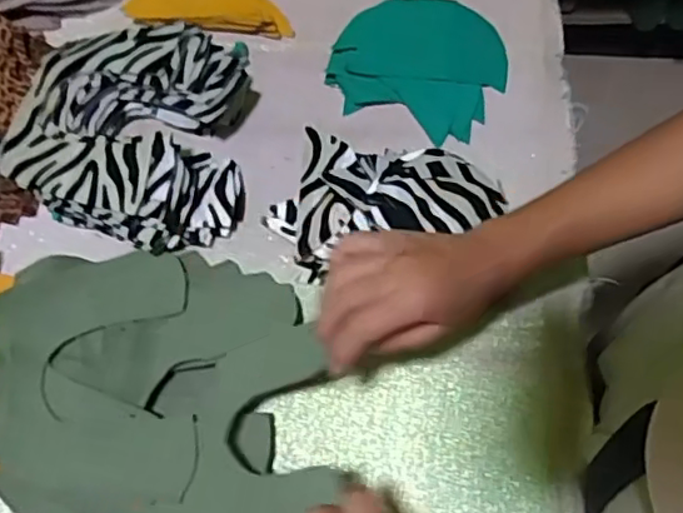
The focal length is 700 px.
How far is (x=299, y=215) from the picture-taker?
1.782 ft

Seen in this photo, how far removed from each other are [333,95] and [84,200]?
0.213 metres

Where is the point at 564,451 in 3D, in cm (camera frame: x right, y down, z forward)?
(16.2, 14.0, 49.3)

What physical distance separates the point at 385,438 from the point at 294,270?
0.476 feet

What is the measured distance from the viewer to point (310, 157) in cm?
56.7

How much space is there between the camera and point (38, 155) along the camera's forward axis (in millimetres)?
544

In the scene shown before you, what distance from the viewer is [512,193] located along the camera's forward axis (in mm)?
548

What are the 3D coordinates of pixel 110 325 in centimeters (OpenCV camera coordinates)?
(-16.2, 4.9, 51.4)

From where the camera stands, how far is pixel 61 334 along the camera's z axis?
0.509 m

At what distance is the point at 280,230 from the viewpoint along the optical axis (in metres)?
0.551

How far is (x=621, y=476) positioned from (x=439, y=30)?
1.264ft

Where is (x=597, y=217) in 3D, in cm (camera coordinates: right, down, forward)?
(15.8, -2.4, 41.9)

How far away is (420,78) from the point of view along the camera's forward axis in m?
0.572

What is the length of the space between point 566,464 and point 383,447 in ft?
0.430

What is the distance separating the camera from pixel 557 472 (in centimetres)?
48.6

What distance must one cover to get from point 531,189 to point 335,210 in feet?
0.511

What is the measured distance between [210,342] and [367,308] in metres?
0.159

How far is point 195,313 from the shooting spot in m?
0.521
